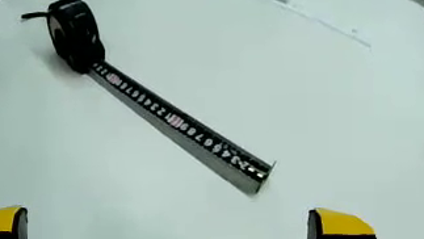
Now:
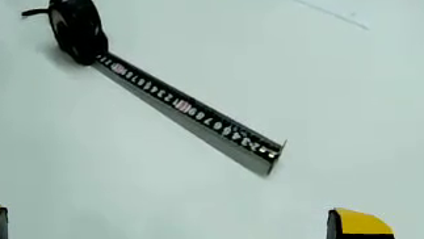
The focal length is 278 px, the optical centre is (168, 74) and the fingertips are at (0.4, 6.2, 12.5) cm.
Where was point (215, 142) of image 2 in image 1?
[205, 159]
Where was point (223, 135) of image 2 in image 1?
[213, 153]
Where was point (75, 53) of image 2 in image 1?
[71, 60]
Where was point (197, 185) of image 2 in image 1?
[184, 201]
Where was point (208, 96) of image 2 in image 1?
[200, 111]
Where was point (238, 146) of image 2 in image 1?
[227, 164]
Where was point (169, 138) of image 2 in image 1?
[160, 152]
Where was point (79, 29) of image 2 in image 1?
[76, 38]
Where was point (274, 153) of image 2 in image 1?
[263, 173]
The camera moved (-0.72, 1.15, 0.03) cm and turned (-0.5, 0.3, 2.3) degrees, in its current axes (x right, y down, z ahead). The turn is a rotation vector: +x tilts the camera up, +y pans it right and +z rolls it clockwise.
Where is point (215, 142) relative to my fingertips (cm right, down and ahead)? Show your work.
In image 1: (205, 159)
Lens distortion: small
Without the rotation = (205, 159) rotated by (0.5, -0.3, -2.3) degrees = (207, 155)
Disparity in y = 155 - 142 = 13 px
Pixels from centre = 155 - 74 = 81 px
Depth = (focal length * move down - pixels from centre * move ahead) / disparity = (278 * 1.15 - 81 * 0.03) / 13 = (319.7 - 2.43) / 13 = 317.27 / 13 = 24.4 cm
Right of the camera ~ 4.3 cm
Down from the camera ~ 6.2 cm
From the fingertips = (right, down, depth) - fingertips = (4.3, 6.2, 24.4) - (0.4, 6.2, 12.5) = (3.9, 0.0, 11.9) cm
Would the fingertips close on that exact spot? no
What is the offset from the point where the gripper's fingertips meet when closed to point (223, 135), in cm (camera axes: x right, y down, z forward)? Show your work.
In image 1: (213, 153)
Lens distortion: small
Without the rotation = (213, 153) rotated by (0.5, -0.3, -2.3) degrees = (214, 148)
Disparity in y = 148 - 135 = 13 px
Pixels from centre = 148 - 74 = 74 px
Depth = (focal length * move down - pixels from centre * move ahead) / disparity = (278 * 1.15 - 74 * 0.03) / 13 = (319.7 - 2.22) / 13 = 317.48 / 13 = 24.4 cm
Right of the camera ~ 5.0 cm
Down from the camera ~ 5.6 cm
From the fingertips = (right, down, depth) - fingertips = (5.0, 5.6, 24.4) - (0.4, 6.2, 12.5) = (4.6, -0.6, 11.9) cm
Would the fingertips close on that exact spot? no
